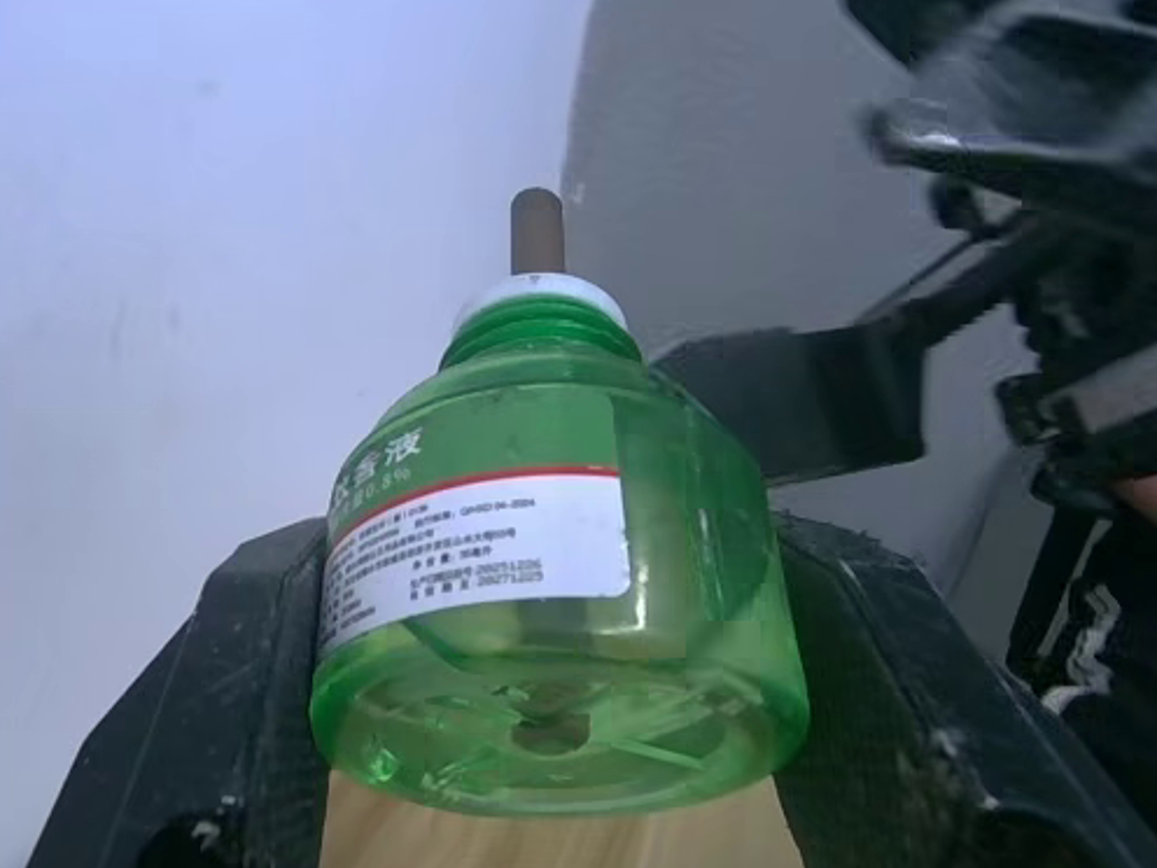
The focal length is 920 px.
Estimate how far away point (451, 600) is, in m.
0.07
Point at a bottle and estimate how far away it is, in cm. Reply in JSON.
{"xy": [558, 633], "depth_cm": 6.4}
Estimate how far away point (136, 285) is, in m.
0.28
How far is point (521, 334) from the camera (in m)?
0.10
